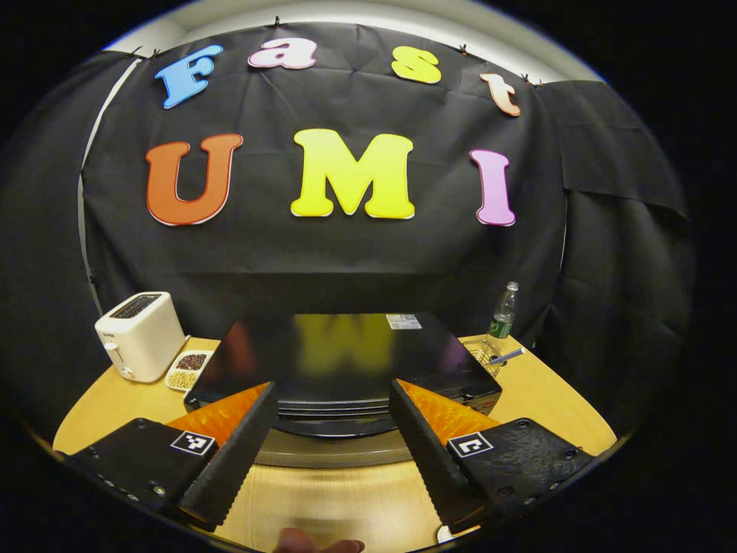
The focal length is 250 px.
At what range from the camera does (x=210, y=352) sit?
42.2 cm

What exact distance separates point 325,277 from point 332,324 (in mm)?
293

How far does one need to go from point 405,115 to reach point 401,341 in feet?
2.138

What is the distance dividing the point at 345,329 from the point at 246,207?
0.426 meters

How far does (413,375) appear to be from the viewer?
0.215 meters

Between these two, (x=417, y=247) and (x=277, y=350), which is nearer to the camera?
(x=277, y=350)

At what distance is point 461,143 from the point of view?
0.587 metres

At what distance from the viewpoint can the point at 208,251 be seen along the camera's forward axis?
1.663 ft

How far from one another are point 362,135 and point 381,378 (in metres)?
0.610

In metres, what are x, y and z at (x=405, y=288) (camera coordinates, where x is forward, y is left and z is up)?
(0.641, -0.099, -0.035)

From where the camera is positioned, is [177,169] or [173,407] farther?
[177,169]

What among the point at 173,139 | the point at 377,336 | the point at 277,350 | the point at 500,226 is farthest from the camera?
the point at 500,226

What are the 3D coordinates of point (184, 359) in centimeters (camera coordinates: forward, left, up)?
(37.1, 37.1, -19.4)

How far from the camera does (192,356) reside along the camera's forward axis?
1.269ft

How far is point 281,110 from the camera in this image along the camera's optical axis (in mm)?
467

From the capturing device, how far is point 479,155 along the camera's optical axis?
59.8 cm

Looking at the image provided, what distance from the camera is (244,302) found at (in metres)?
0.555
